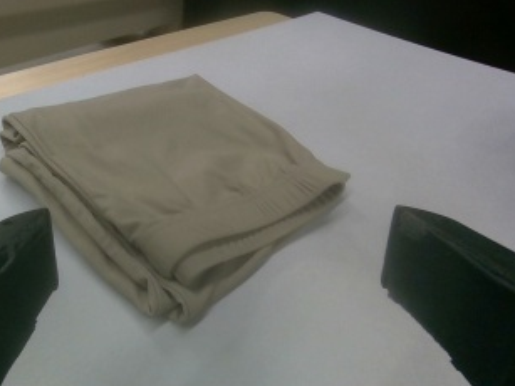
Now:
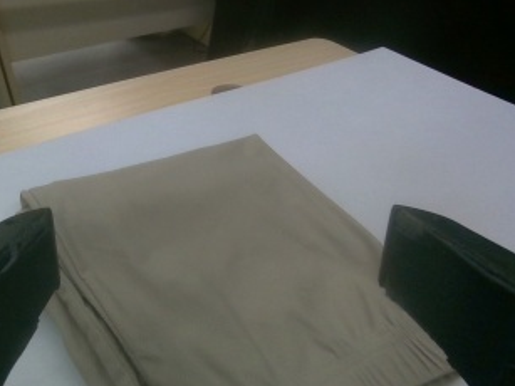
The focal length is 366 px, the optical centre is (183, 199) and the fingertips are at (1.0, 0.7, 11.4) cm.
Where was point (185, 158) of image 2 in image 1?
[134, 89]
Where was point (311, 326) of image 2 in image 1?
[224, 179]
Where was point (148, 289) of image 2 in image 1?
[102, 164]
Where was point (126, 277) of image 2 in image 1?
[85, 158]
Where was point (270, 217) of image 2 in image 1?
[201, 122]
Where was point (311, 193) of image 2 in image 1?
[236, 106]
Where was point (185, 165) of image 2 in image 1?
[133, 92]
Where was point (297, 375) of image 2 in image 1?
[208, 201]
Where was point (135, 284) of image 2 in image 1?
[91, 162]
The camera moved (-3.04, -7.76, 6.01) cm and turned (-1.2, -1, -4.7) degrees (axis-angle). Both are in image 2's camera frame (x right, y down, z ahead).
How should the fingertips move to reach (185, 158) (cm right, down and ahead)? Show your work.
In image 1: (134, 89)
Lens distortion: small
Corrected for the turn = (134, 89) rotated by (1.2, 1, 4.7) degrees = (150, 77)
Parallax in y = 77 - 158 = -81 px
Pixels from centre = 77 - 199 = -122 px
Depth = (focal length · move down - pixels from centre · move ahead) / parallax = (366 · (-7.76) - (-122) · 6.01) / (-81) = (-2840.16 - (-733.22)) / (-81) = -2106.94 / (-81) = 26.0 cm
Right of the camera = (x - centre x) · depth / focal length = (185 - 183) · 26.0 / 366 = 0.1 cm
Down from the camera = (y - centre y) · depth / focal length = (158 - 199) · 26.0 / 366 = -2.9 cm
From the fingertips = (right, down, depth) - fingertips = (0.1, -2.9, 26.0) - (1.0, 0.7, 11.4) = (-0.9, -3.6, 14.6) cm
Is that point where the fingertips would close? no
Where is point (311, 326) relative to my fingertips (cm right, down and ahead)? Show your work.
In image 1: (224, 179)
Lens distortion: small
Corrected for the turn = (224, 179) rotated by (1.2, 1, 4.7) degrees = (232, 175)
Parallax in y = 175 - 326 = -151 px
Pixels from centre = 175 - 199 = -24 px
Depth = (focal length · move down - pixels from centre · move ahead) / parallax = (366 · (-7.76) - (-24) · 6.01) / (-151) = (-2840.16 - (-144.24)) / (-151) = -2695.92 / (-151) = 17.9 cm
Right of the camera = (x - centre x) · depth / focal length = (311 - 183) · 17.9 / 366 = 6.3 cm
Down from the camera = (y - centre y) · depth / focal length = (326 - 199) · 17.9 / 366 = 6.2 cm
From the fingertips = (right, down, depth) - fingertips = (6.3, 6.2, 17.9) - (1.0, 0.7, 11.4) = (5.3, 5.5, 6.5) cm
Is that point where the fingertips would close? no
